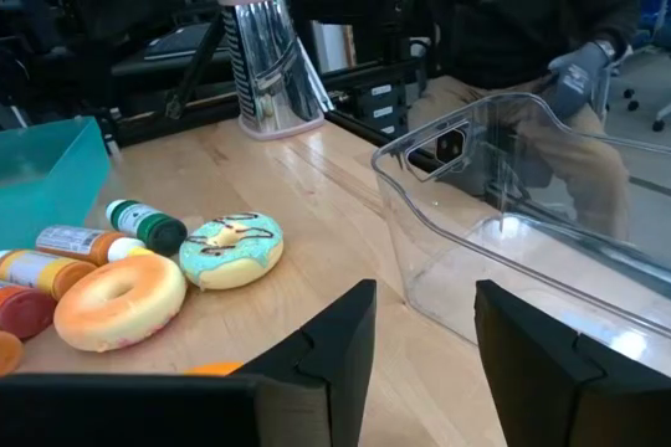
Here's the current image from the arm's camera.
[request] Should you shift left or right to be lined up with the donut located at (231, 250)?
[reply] left
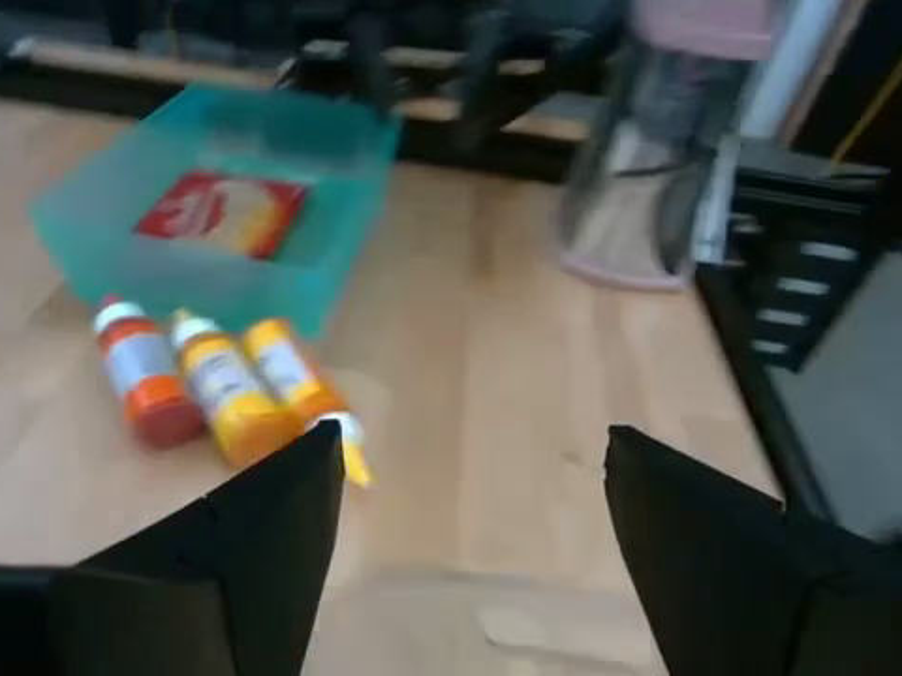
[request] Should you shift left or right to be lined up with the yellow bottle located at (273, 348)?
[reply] left
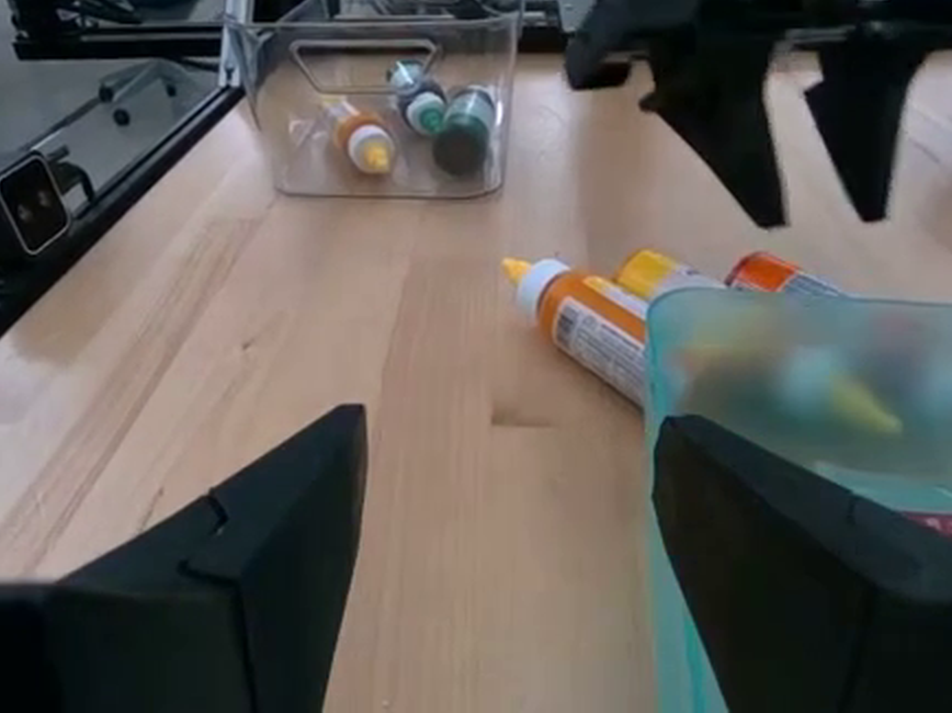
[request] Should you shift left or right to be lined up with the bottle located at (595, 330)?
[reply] right
